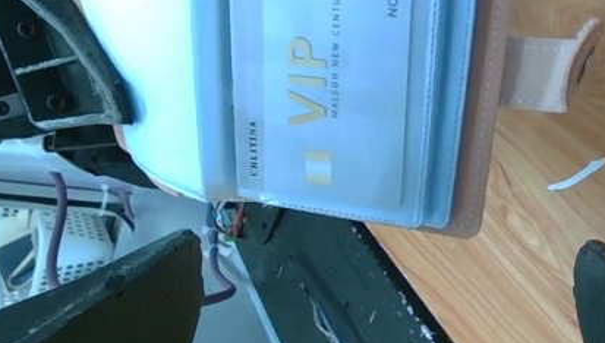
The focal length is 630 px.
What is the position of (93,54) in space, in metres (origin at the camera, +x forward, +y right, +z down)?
(0.220, -0.067, -0.038)

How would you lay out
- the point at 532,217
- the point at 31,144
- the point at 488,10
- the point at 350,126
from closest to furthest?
the point at 488,10 < the point at 350,126 < the point at 532,217 < the point at 31,144

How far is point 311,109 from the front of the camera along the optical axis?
0.183 metres

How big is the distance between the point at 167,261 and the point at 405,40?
8.1cm

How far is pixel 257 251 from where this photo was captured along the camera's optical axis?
1.738 feet

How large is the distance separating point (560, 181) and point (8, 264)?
1.011 m

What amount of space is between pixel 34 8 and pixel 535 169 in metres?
0.213

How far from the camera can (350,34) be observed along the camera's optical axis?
170mm

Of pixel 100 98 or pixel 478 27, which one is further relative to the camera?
pixel 100 98

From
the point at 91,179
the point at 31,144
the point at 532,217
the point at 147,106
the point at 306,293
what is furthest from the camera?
the point at 91,179

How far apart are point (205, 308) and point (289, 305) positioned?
6.40 inches

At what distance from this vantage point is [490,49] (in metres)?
0.162

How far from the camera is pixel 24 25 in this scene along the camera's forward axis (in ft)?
0.867

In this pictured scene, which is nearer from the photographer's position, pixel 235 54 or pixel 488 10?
pixel 488 10

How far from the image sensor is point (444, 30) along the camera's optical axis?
0.160 m

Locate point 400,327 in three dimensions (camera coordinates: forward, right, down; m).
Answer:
(0.359, 0.057, 0.090)

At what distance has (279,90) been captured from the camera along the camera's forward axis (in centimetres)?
18.5

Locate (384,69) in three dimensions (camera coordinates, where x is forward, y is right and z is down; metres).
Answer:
(0.169, 0.023, -0.028)

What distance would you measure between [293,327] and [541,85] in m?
0.336

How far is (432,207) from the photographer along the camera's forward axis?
179 millimetres

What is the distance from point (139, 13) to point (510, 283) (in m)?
0.199

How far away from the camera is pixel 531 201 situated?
283 millimetres

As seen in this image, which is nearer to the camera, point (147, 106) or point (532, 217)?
point (147, 106)
